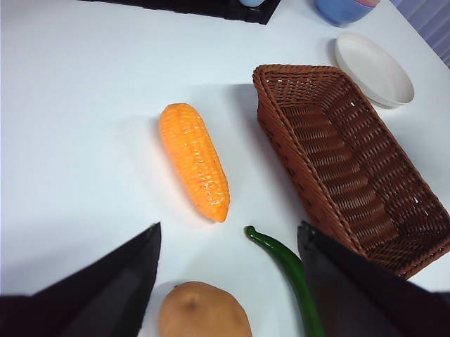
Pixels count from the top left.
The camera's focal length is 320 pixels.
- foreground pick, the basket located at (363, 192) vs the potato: The potato.
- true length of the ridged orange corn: 5 inches.
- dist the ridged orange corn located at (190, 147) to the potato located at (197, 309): 6 inches.
